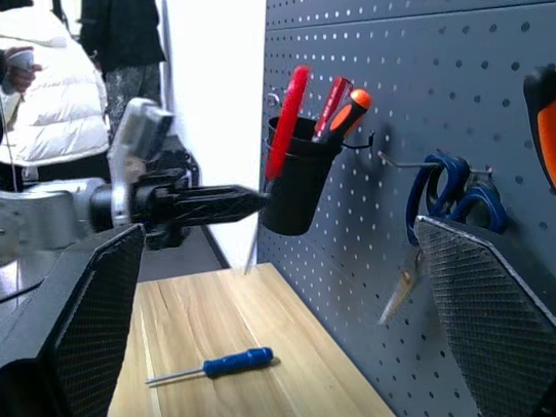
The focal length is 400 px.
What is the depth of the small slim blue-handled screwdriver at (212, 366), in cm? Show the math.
Real size ≈ 15.4 cm
Edges: (145, 381), (273, 354)
Size in pixels = √((273 - 145)² + (381 - 354)²) = 131 px
Distance = focal length · real size / size in pixels = 400 · 15.4 / 131 = 47.0 cm
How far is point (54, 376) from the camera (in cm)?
5.9
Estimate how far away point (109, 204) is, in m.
0.32
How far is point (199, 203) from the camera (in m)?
0.31
